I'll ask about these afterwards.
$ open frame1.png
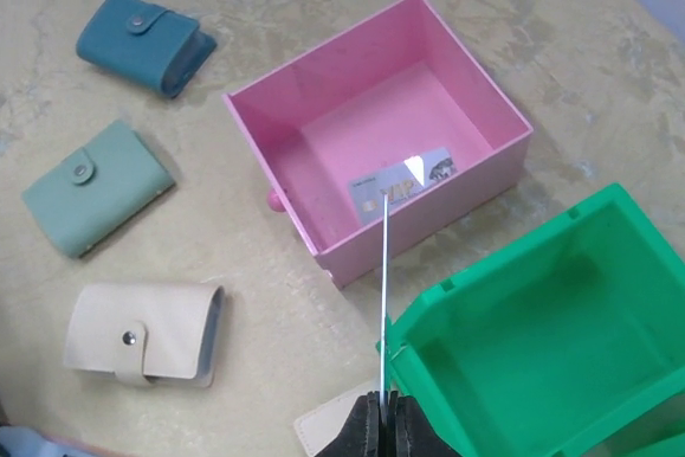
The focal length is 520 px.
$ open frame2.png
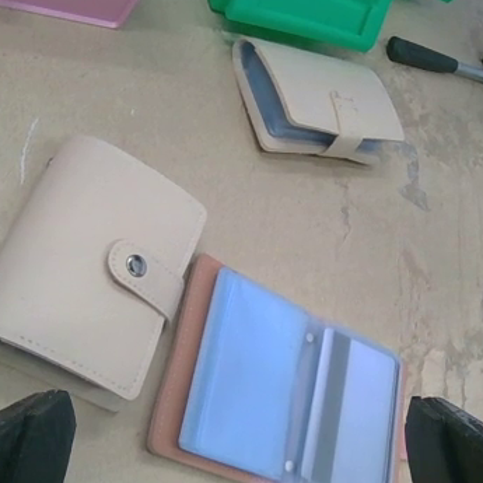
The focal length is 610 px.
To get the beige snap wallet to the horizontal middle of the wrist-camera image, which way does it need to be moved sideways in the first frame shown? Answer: right
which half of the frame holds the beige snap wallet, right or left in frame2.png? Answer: left
